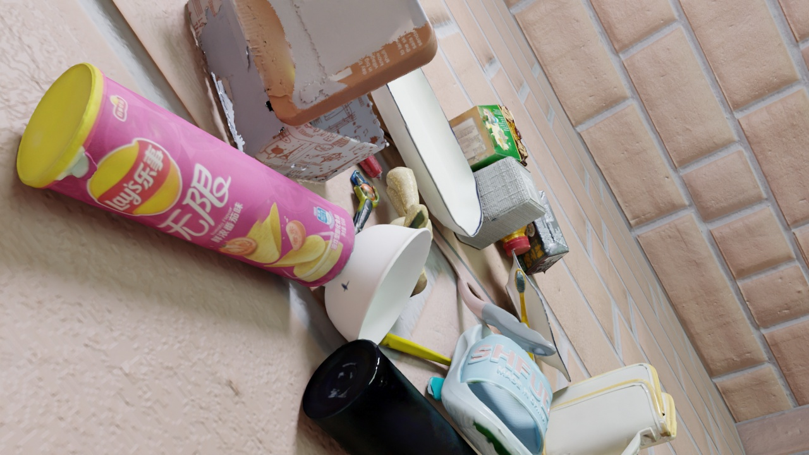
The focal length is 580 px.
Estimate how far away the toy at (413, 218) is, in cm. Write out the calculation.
Edges: (400, 166), (421, 292)
True size parallel to the image plane ≈ 13.3 cm
Size in pixels = sqrt((421 - 400)^2 + (292 - 166)^2) = 128 px
Depth = focal length * true size / size in pixels = 580 * 13.3 / 128 = 60.3 cm
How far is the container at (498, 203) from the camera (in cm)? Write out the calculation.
Edges: (456, 235), (538, 191)
True size parallel to the image plane ≈ 13.5 cm
Size in pixels = sqrt((538 - 456)^2 + (235 - 191)^2) = 93 px
Depth = focal length * true size / size in pixels = 580 * 13.5 / 93 = 84.2 cm
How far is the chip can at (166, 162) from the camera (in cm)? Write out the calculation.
Edges: (31, 115), (355, 232)
True size parallel to the image plane ≈ 22.6 cm
Size in pixels = sqrt((355 - 31)^2 + (232 - 115)^2) = 344 px
Depth = focal length * true size / size in pixels = 580 * 22.6 / 344 = 38.1 cm
